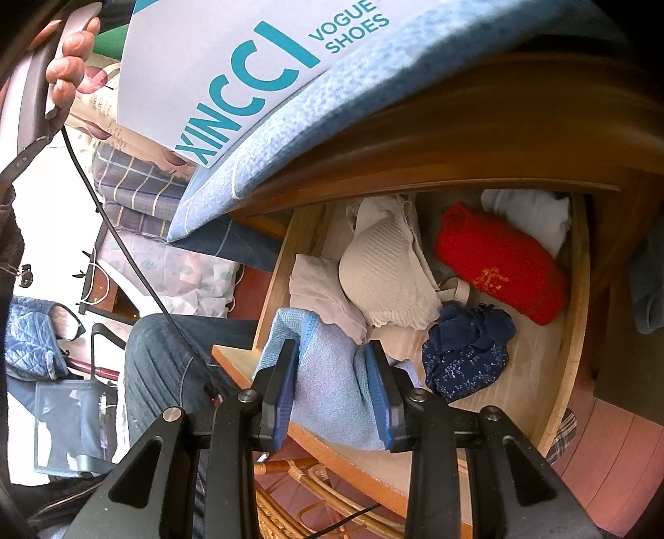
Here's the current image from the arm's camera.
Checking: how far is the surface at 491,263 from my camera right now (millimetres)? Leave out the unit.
165
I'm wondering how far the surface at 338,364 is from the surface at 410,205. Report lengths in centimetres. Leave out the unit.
17
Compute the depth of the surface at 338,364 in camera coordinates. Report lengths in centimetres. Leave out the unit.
11
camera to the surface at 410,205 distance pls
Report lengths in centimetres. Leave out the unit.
22
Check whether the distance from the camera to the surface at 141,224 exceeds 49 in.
no
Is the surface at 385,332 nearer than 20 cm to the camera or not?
no
